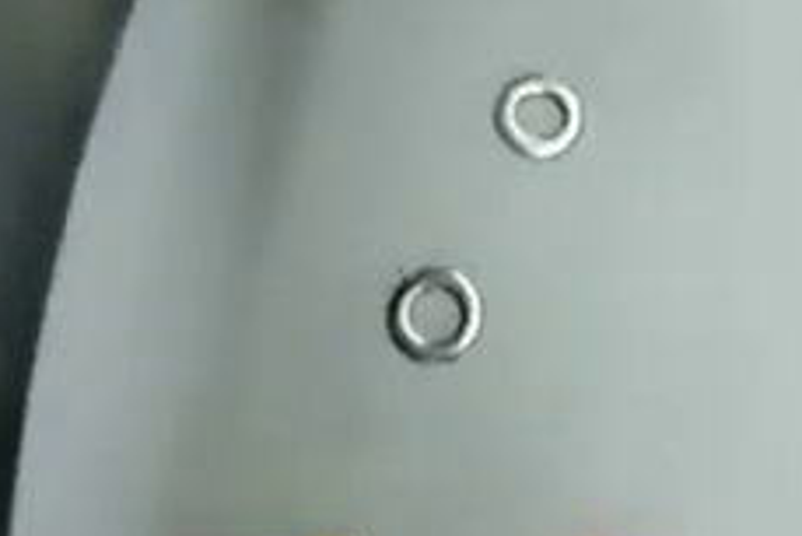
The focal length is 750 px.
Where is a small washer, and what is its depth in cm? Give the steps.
Position in the image: (537, 145)
Edge pixels: (499, 98), (574, 136)
Span in pixels = sqrt((574 - 499)**2 + (136 - 98)**2) = 84 px
Physical span ~ 1.9 cm
Distance = focal length * physical span / span in pixels = 750 * 1.9 / 84 = 17.0 cm
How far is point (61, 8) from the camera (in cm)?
22.4
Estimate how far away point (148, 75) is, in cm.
17.0
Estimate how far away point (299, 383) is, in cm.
15.0
